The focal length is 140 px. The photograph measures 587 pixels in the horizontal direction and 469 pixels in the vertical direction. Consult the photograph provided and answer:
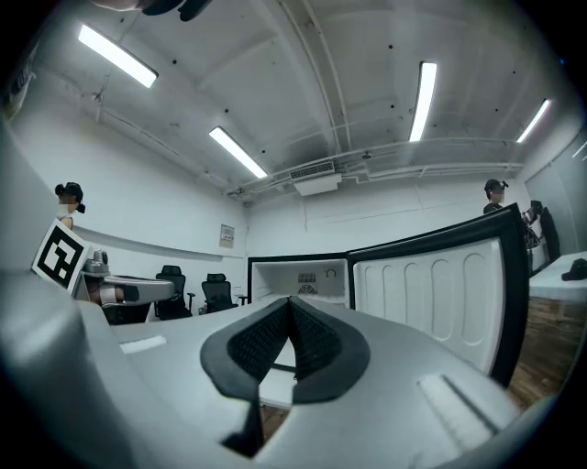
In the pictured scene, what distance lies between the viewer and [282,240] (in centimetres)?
336.9

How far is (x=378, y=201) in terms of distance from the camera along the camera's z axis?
2638mm

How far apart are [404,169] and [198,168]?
3.972 meters

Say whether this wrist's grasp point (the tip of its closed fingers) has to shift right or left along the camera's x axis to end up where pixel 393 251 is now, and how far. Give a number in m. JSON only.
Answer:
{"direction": "right", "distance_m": 0.231}

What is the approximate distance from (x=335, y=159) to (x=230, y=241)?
303.4 cm

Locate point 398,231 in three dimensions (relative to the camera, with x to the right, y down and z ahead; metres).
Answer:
(2.140, -0.002, 2.390)

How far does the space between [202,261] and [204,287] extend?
88.1cm

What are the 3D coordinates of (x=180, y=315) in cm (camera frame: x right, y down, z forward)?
(-165.9, 125.3, 153.6)

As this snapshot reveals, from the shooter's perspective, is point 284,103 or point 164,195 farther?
point 164,195

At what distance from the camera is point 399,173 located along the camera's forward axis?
221.1 centimetres

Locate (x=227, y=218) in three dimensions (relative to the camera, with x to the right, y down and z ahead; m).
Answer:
(-1.638, -0.326, 3.301)

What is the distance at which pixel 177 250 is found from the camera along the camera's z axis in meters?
2.157

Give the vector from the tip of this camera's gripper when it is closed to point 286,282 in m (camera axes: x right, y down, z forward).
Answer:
(-0.021, 0.217, 0.598)

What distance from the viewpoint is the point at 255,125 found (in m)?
1.953

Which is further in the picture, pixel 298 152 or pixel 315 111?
pixel 298 152

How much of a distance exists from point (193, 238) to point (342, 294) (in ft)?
9.532

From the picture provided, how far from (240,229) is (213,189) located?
4.216ft

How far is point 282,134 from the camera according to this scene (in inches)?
85.74

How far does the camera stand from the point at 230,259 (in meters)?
3.299

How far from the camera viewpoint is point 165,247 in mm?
1952

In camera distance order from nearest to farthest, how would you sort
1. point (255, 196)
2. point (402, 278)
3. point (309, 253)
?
point (402, 278)
point (309, 253)
point (255, 196)

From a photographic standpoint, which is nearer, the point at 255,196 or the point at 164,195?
the point at 164,195

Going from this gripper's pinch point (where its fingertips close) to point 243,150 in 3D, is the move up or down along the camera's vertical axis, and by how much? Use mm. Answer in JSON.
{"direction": "up", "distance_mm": 1217}

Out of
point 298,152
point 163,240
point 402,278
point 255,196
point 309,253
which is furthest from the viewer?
point 255,196

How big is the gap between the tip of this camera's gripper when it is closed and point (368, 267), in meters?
0.320

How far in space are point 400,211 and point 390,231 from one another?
0.489 meters

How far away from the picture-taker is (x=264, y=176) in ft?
7.859
